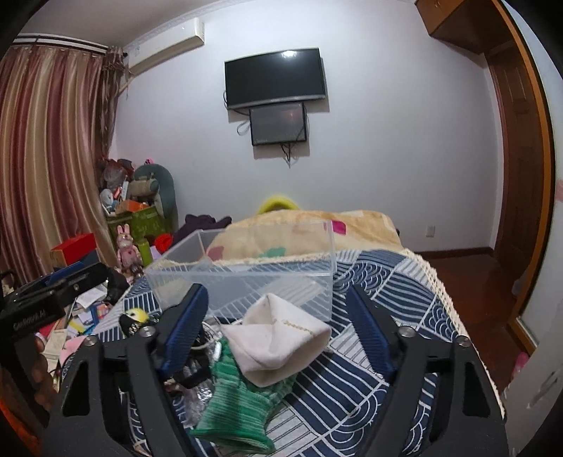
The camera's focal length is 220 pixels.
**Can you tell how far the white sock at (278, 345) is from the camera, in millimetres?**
139 mm.

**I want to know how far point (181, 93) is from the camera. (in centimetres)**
Close to 146.4 cm.

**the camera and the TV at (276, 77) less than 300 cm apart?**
yes

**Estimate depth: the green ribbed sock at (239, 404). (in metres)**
Somewhere near 0.123 m.

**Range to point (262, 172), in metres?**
It's roughly 1.600 m from the lens.

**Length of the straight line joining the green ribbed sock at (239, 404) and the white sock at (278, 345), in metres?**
Straight line: 0.058 m.

